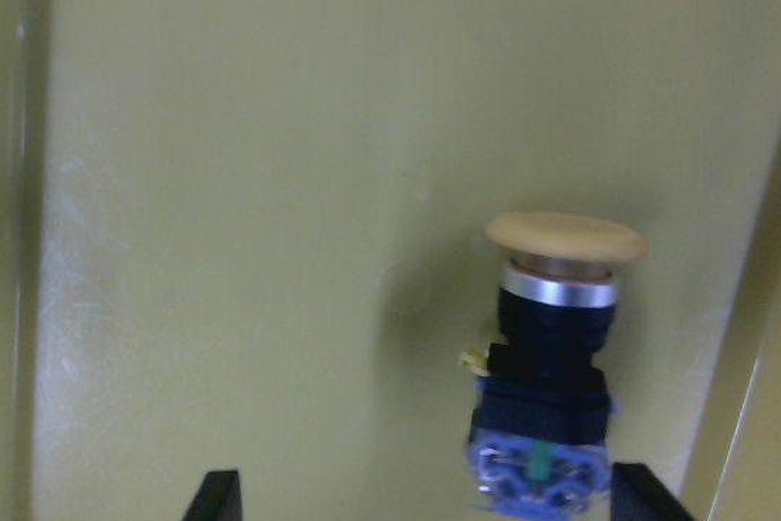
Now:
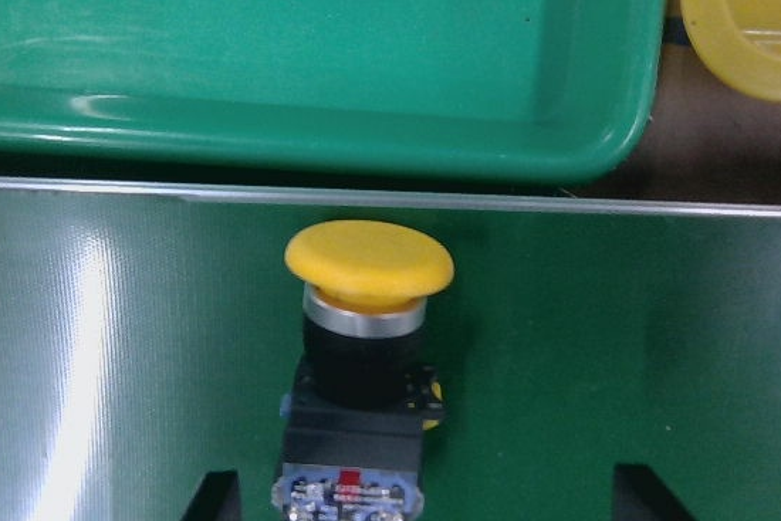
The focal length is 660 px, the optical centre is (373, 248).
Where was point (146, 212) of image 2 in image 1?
out of view
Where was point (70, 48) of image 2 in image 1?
out of view
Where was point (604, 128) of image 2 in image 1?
out of view
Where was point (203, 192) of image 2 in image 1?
out of view
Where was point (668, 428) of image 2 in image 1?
out of view
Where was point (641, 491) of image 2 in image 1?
on the gripper
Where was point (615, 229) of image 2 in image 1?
out of view
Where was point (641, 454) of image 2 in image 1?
out of view
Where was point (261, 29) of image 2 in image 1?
out of view
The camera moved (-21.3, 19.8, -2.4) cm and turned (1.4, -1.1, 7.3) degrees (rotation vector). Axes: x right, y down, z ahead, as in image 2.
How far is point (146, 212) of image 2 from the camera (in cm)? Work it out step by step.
Same point in image 1: out of view, so can't triangulate
Depth by eye ≈ 17.1 cm
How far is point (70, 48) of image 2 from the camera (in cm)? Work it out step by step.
Same point in image 1: out of view, so can't triangulate
Depth by eye ≈ 22.7 cm
